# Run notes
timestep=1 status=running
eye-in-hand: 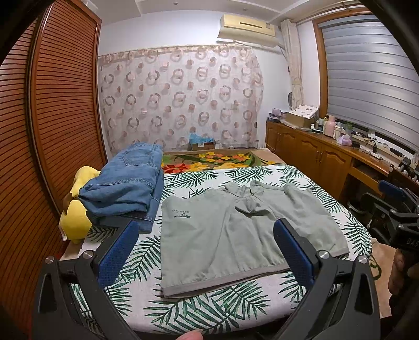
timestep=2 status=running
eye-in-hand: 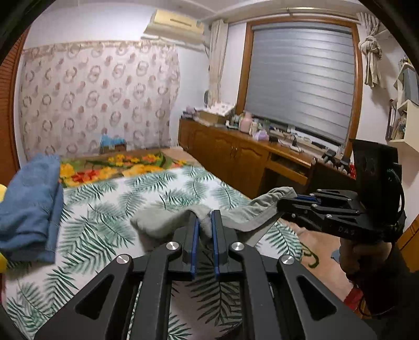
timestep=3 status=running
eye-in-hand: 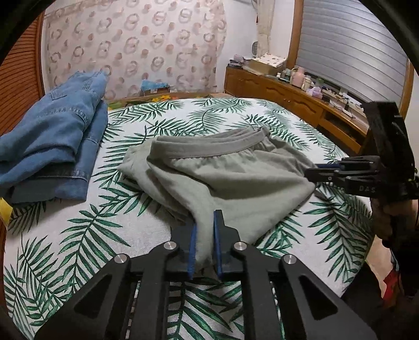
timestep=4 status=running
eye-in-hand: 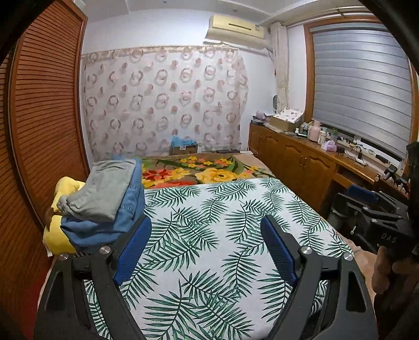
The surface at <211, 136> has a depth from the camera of 222.3 centimeters.
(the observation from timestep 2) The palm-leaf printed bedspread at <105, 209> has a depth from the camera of 33.0 centimeters.
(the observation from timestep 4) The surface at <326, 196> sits 117.3 centimeters from the camera.
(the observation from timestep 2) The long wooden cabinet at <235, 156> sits 163.4 centimeters from the camera.
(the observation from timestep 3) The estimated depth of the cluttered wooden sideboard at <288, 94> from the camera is 124.0 centimeters.
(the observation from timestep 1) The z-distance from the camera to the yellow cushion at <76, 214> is 43.2 centimeters.
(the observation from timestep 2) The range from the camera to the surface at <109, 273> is 5.6 centimeters.
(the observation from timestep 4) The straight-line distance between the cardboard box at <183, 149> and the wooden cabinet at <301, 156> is 136.7 centimeters.
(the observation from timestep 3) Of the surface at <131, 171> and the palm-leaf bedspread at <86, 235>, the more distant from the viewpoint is the surface at <131, 171>.
